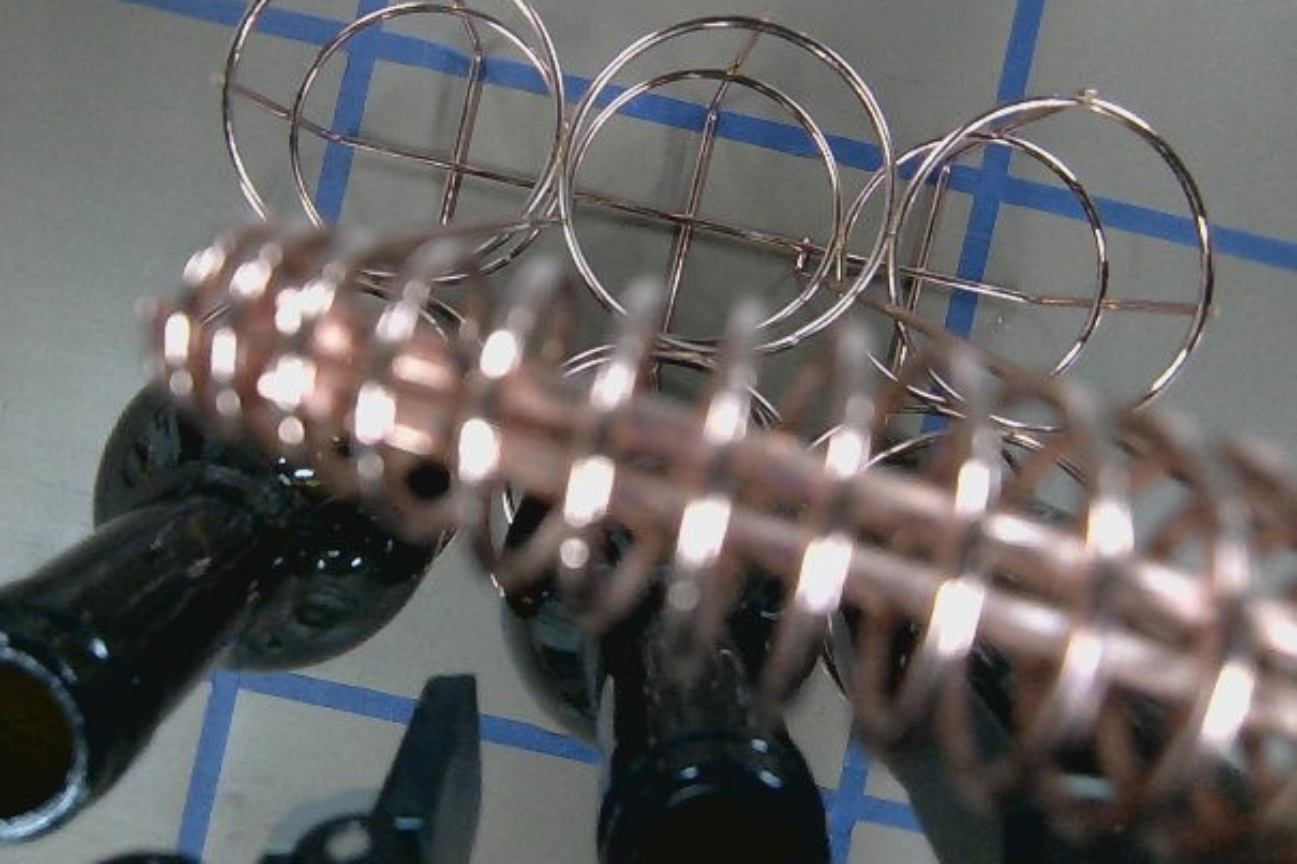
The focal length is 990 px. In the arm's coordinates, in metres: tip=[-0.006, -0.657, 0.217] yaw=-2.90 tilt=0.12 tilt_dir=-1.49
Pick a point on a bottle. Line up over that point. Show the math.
Bottle: at (221, 558)
Spot straight below the gripper: (690, 715)
Gap right in the picture ~ -0.072 m
Gap up in the picture ~ 0.028 m
Picture right, in the arm's axes = (cos(yaw), sin(yaw)) = (cos(-2.90), sin(-2.90)) = (-0.971, -0.239)
Picture up, in the arm's axes = (-sin(yaw), cos(yaw)) = (0.239, -0.971)
Move = gap right * picture right + gap up * picture up = -0.072 * (-0.971, -0.239) + 0.028 * (0.239, -0.971) = (0.077, -0.010) m
Goal = tip + move = (-0.006, -0.657) + (0.077, -0.010) = (0.071, -0.667) m
Distance to move = sqrt(0.077**2 + (-0.010)**2) = 0.078 m
Lined up before moving (within 0.02 m)? 0.078 >= 0.02, so no
